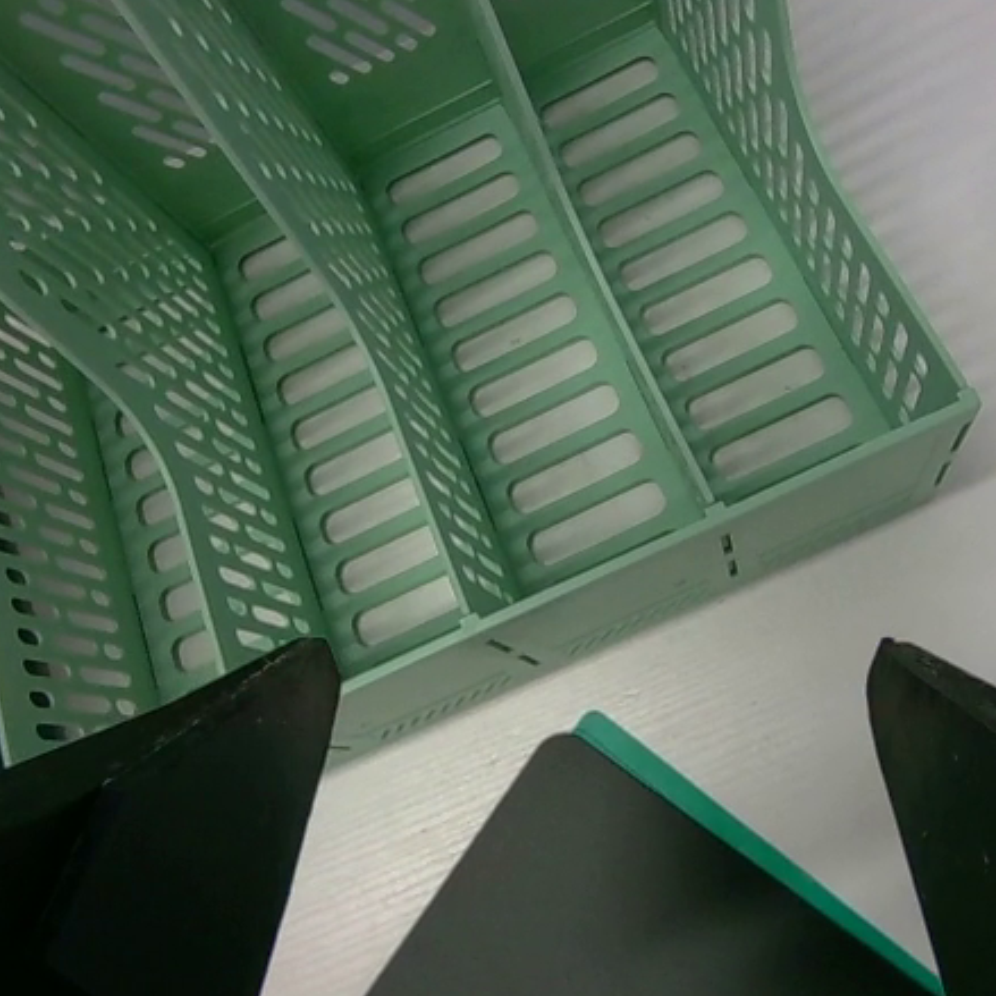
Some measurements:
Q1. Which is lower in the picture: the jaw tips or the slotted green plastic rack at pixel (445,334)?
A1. The jaw tips.

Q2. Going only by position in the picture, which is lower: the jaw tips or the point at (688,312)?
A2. The jaw tips.

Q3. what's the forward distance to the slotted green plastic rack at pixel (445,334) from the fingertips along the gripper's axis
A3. About 24.5 centimeters.

